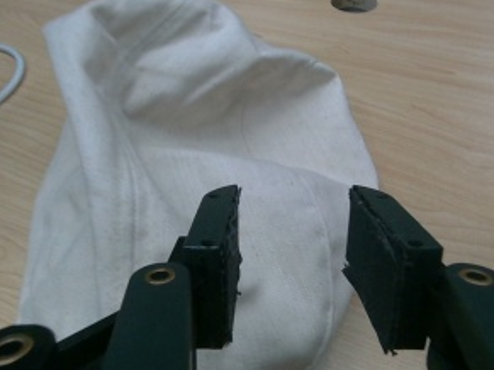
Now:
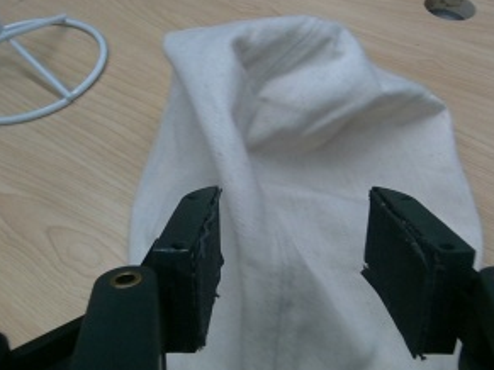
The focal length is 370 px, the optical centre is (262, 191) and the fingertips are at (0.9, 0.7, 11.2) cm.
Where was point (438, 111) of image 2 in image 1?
[330, 78]
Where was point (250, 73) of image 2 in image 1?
[121, 43]
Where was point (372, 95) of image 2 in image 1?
[250, 59]
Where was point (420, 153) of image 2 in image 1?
[315, 117]
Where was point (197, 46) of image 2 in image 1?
[62, 17]
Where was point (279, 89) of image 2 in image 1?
[155, 58]
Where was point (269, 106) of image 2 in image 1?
[146, 74]
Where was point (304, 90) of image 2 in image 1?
[181, 58]
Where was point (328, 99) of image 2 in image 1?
[205, 64]
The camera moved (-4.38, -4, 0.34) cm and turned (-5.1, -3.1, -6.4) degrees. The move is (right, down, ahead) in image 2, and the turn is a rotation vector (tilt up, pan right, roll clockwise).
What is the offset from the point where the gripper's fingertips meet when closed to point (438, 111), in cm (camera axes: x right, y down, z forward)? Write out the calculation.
Same point in image 1: (330, 78)
Lens distortion: small
Without the rotation = (330, 78) rotated by (5.1, 3.1, 6.4) degrees = (368, 49)
Disparity in x = 368 − 438 = -70 px
Pixels from centre = 368 − 262 = 106 px
Depth = (focal length × move right − pixels from centre × move ahead) / disparity = (370 × (-4.38) − 106 × 0.34) / (-70) = (-1620.6 − 36.04) / (-70) = -1656.64 / (-70) = 23.7 cm
Right of the camera = (x − centre x) × depth / focal length = (438 − 262) × 23.7 / 370 = 11.3 cm
Down from the camera = (y − centre y) × depth / focal length = (111 − 191) × 23.7 / 370 = -5.1 cm
Offset = (right, down, depth) − fingertips = (11.3, -5.1, 23.7) − (0.9, 0.7, 11.2) = (10.4, -5.8, 12.5) cm
Between the fingers? no
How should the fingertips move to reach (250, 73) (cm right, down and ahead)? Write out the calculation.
Same point in image 1: (121, 43)
Lens distortion: small
Without the rotation = (121, 43) rotated by (5.1, 3.1, 6.4) degrees = (158, -8)
Disparity in x = 158 − 250 = -92 px
Pixels from centre = 158 − 262 = -104 px
Depth = (focal length × move right − pixels from centre × move ahead) / disparity = (370 × (-4.38) − (-104) × 0.34) / (-92) = (-1620.6 − (-35.36)) / (-92) = -1585.24 / (-92) = 17.2 cm
Right of the camera = (x − centre x) × depth / focal length = (250 − 262) × 17.2 / 370 = -0.6 cm
Down from the camera = (y − centre y) × depth / focal length = (73 − 191) × 17.2 / 370 = -5.5 cm
Offset = (right, down, depth) − fingertips = (-0.6, -5.5, 17.2) − (0.9, 0.7, 11.2) = (-1.5, -6.2, 6.0) cm
Between the fingers? no
